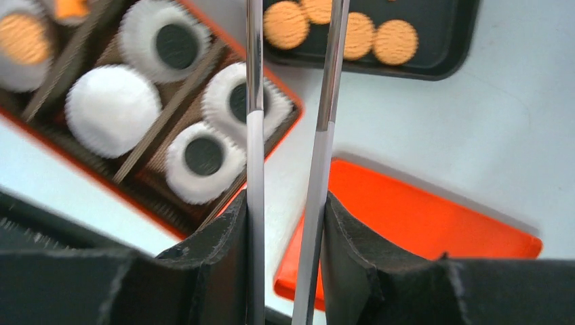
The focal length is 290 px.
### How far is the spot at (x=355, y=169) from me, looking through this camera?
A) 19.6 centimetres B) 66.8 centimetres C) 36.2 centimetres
C

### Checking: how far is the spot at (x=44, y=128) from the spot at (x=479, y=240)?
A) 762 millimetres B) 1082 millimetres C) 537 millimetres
C

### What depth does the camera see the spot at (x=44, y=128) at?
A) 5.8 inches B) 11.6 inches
B

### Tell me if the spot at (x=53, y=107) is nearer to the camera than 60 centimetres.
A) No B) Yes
B

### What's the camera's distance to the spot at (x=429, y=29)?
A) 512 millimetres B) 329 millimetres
B

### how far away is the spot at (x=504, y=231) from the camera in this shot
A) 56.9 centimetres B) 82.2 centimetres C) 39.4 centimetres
C

